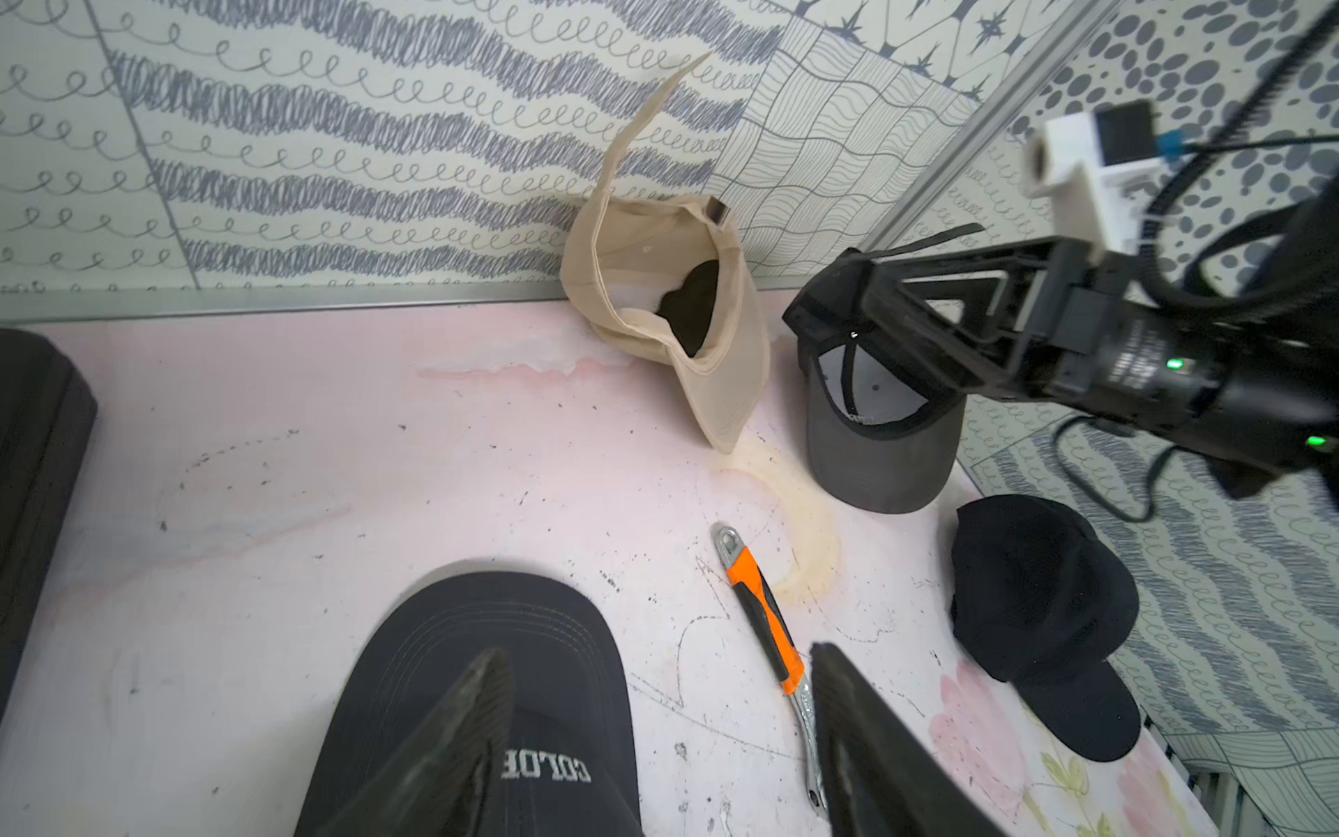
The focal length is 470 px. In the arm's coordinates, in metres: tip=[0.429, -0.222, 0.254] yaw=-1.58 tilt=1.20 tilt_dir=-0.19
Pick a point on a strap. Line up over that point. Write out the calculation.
Strap: at (653, 106)
Going straight down, the gripper lands at: (491, 768)
Gap right in the picture ≈ 0.012 m
Gap up in the picture ≈ 0.382 m
Picture right, in the arm's axes = (cos(yaw), sin(yaw)) = (cos(-1.58), sin(-1.58)) = (-0.009, -1.000)
Picture up, in the arm's axes = (-sin(yaw), cos(yaw)) = (1.000, -0.009)
Move = gap right × picture right + gap up × picture up = 0.012 × (-0.009, -1.000) + 0.382 × (1.000, -0.009) = (0.382, -0.015) m
Target = tip + move = (0.429, -0.222) + (0.382, -0.015) = (0.811, -0.237) m
Distance to move = √(0.382² + (-0.015)²) = 0.382 m
Already lined up (within 0.02 m)? 0.382 ≥ 0.02, so no
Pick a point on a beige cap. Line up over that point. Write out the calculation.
Beige cap: at (634, 251)
Going straight down, the gripper lands at: (491, 768)
Gap right in the picture ≈ 0.043 m
Gap up in the picture ≈ 0.382 m
Picture right, in the arm's axes = (cos(yaw), sin(yaw)) = (cos(-1.58), sin(-1.58)) = (-0.009, -1.000)
Picture up, in the arm's axes = (-sin(yaw), cos(yaw)) = (1.000, -0.009)
Move = gap right × picture right + gap up × picture up = 0.043 × (-0.009, -1.000) + 0.382 × (1.000, -0.009) = (0.382, -0.046) m
Target = tip + move = (0.429, -0.222) + (0.382, -0.046) = (0.811, -0.268) m
Distance to move = √(0.382² + (-0.046)²) = 0.385 m
Already lined up (within 0.02 m)? 0.385 ≥ 0.02, so no
